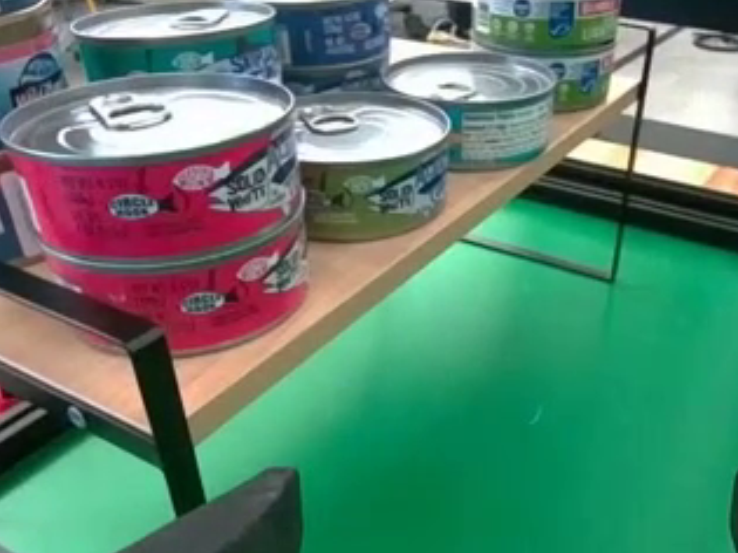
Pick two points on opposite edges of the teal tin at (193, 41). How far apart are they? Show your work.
Real size ≈ 7.6 cm
Edges: (78, 41), (275, 41)
Apparent size = 275 − 78 = 197 px
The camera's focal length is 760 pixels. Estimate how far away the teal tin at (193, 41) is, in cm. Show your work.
Depth = focal length × real size ÷ apparent size = 760 × 7.6 ÷ 197 = 29.3 cm
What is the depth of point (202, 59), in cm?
29.6
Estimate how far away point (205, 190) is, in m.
0.208
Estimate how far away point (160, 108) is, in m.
0.234
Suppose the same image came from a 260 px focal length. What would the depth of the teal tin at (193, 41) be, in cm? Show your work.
Depth = focal length × real size ÷ apparent size = 260 × 7.6 ÷ 197 = 10.0 cm
